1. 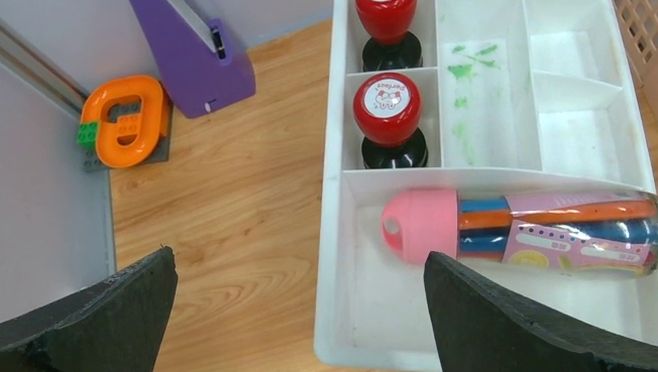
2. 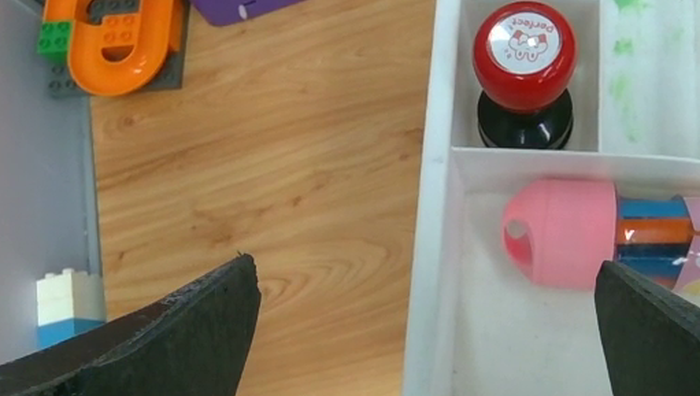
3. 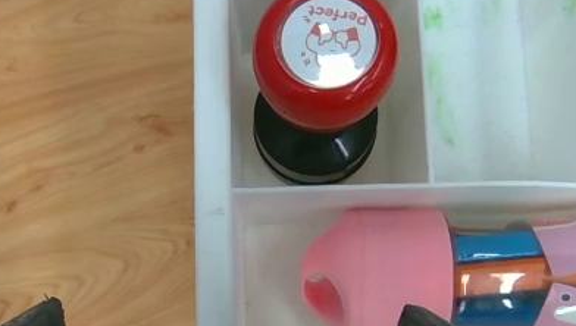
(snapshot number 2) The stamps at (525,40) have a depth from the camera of 7.6 inches.
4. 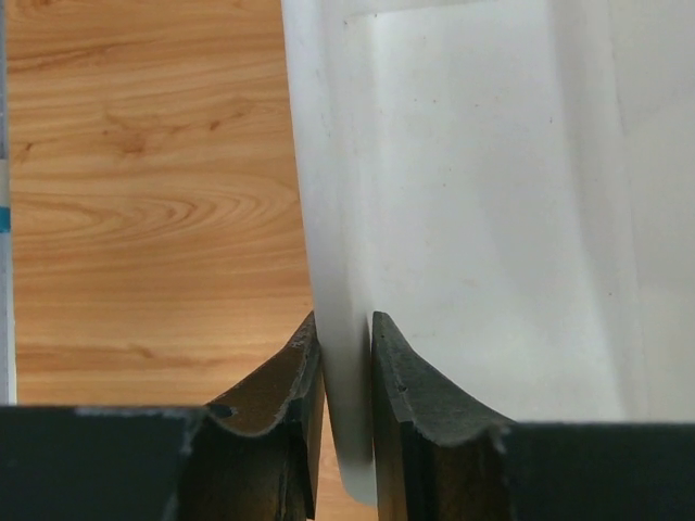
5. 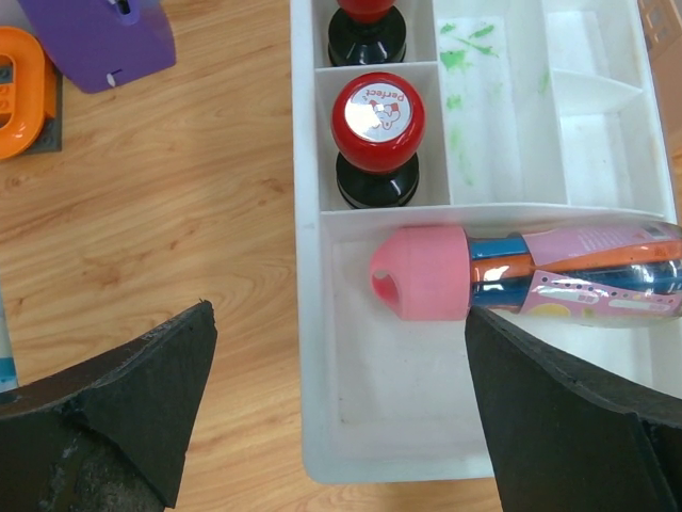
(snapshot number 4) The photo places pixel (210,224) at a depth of 14.7 inches.
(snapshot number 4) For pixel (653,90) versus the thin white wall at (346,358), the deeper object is pixel (653,90).
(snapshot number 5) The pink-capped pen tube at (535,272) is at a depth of 7.4 inches.
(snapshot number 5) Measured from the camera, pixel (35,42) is 18.4 inches away.
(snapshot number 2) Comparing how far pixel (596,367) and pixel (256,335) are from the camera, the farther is pixel (256,335).
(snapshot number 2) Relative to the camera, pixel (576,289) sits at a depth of 9.1 inches.
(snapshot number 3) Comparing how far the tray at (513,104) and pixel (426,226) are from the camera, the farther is the tray at (513,104).
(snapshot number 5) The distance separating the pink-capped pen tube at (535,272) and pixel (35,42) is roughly 20.9 inches.
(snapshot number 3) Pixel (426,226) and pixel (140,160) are 11.4 inches apart.
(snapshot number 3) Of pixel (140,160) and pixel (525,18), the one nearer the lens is pixel (525,18).
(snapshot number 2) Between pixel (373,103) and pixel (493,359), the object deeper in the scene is pixel (373,103).
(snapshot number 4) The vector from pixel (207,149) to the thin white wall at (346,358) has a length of 12.1 inches.
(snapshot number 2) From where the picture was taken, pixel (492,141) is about 9.2 inches away.
